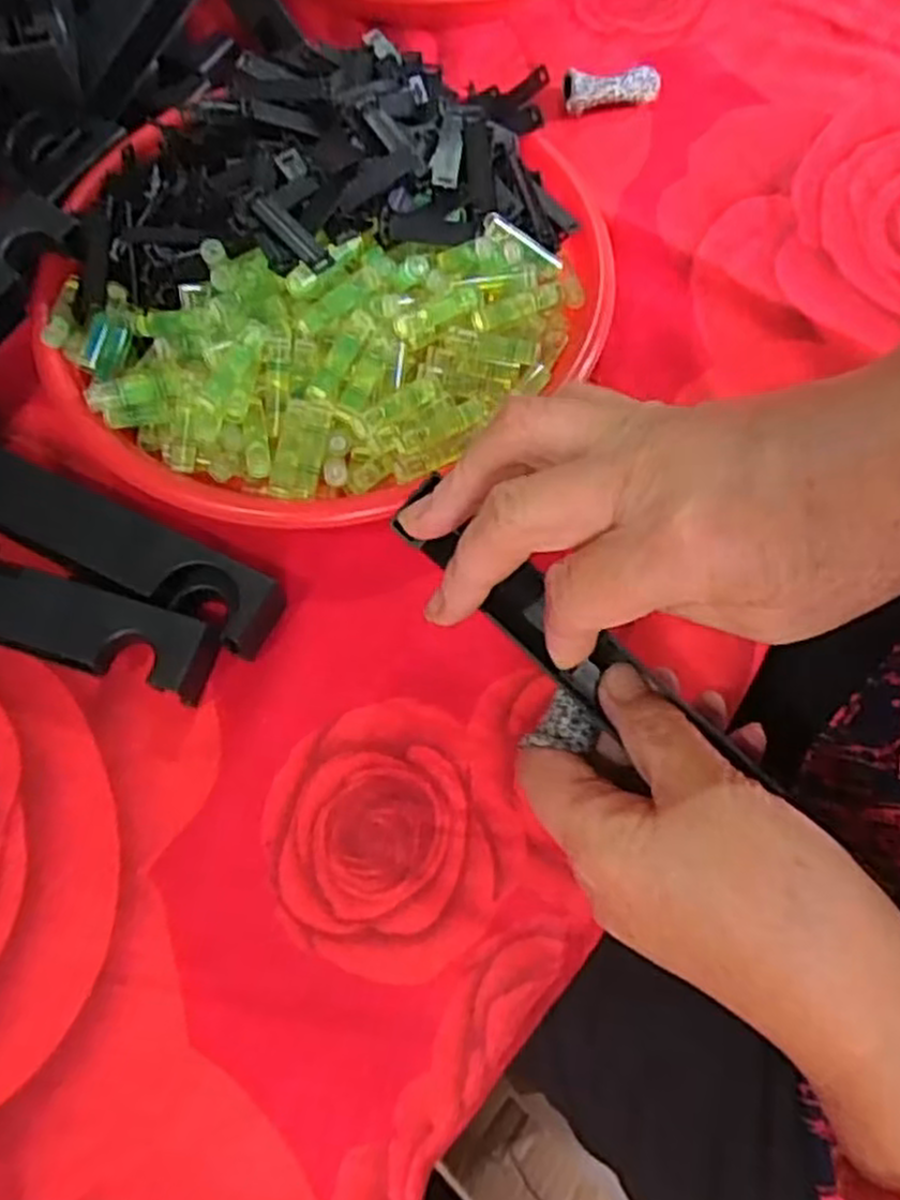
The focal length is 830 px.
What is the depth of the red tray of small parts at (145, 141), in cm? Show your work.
Opposite edges: (25, 322), (612, 318)
Actual span: about 25.7 cm
Span in pixels = sqrt((612 - 25)^2 + (322 - 318)^2) = 587 px
Distance = focal length * actual span / span in pixels = 830 * 25.7 / 587 = 36.3 cm
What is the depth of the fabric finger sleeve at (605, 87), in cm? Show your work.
Opposite edges: (562, 94), (661, 87)
Actual span: about 5.2 cm
Span in pixels = sqrt((661 - 562)^2 + (94 - 87)^2) = 99 px
Distance = focal length * actual span / span in pixels = 830 * 5.2 / 99 = 43.6 cm
